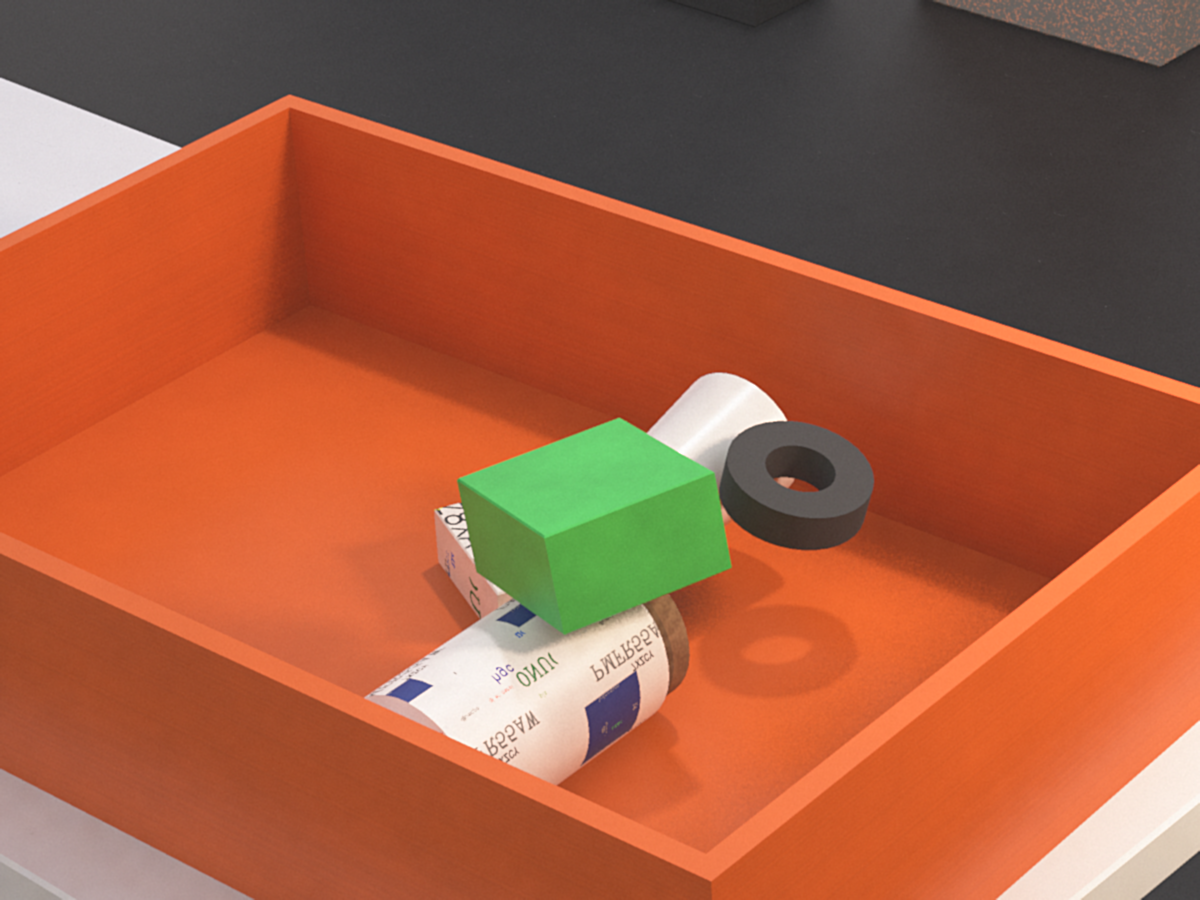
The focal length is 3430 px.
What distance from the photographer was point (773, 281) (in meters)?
1.62

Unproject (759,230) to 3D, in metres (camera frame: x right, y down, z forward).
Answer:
(0.163, -0.224, 3.504)

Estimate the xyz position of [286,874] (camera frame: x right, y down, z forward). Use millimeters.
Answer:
(-127, 171, 1385)

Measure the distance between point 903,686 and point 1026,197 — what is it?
81.91 inches

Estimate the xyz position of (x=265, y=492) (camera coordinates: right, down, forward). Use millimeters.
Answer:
(-164, 21, 1686)

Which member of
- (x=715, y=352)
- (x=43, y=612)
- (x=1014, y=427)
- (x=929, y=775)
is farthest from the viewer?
(x=715, y=352)

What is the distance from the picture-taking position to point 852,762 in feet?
4.15

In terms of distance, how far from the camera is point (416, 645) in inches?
61.45

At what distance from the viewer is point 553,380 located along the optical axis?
175.2 centimetres

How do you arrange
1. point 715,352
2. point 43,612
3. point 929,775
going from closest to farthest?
point 929,775 → point 43,612 → point 715,352

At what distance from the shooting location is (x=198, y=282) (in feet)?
5.85

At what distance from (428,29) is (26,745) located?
2.60 metres

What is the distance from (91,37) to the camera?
402.5 centimetres

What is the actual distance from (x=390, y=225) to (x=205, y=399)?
0.13m

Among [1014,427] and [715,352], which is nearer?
[1014,427]

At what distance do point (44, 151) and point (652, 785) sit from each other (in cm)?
76.1

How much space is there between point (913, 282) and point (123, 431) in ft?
5.71

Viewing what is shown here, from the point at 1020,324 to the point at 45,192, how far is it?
1491 mm

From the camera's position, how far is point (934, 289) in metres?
3.37

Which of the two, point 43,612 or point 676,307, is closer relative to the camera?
point 43,612

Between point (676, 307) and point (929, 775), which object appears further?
point (676, 307)

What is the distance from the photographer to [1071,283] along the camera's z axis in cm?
337.0

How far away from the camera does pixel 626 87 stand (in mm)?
3826
